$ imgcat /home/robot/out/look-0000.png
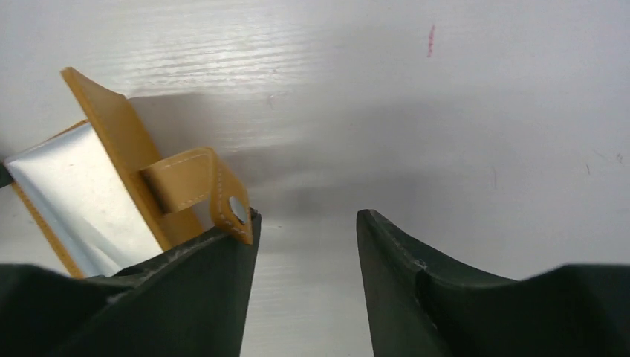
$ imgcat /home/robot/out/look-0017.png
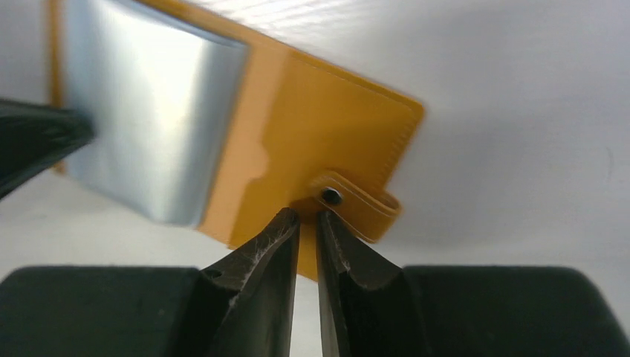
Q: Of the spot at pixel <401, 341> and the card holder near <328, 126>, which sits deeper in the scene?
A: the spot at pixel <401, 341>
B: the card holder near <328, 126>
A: B
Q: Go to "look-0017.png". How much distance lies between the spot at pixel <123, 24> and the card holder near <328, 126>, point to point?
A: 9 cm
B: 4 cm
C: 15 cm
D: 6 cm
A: A
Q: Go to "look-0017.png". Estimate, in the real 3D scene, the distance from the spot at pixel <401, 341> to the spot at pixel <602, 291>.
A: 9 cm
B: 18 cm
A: B
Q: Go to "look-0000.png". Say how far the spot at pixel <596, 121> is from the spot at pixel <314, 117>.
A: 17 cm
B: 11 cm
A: A
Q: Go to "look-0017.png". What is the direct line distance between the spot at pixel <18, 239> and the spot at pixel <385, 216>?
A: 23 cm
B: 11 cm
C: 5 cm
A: A
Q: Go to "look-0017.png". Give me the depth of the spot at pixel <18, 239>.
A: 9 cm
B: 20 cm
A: B
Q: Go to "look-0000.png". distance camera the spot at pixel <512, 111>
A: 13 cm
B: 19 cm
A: B
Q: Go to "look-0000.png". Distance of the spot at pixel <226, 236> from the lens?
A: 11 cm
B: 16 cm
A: A
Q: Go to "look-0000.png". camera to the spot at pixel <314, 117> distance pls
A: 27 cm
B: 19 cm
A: B
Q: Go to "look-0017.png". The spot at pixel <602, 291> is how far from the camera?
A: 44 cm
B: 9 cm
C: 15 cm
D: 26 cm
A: C
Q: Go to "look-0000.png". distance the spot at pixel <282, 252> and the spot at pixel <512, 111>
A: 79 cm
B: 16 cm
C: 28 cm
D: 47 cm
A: B
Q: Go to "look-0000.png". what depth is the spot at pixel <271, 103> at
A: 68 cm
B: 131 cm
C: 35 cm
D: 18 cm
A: D
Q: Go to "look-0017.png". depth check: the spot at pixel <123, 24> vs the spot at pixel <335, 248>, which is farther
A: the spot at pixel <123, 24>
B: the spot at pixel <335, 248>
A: A
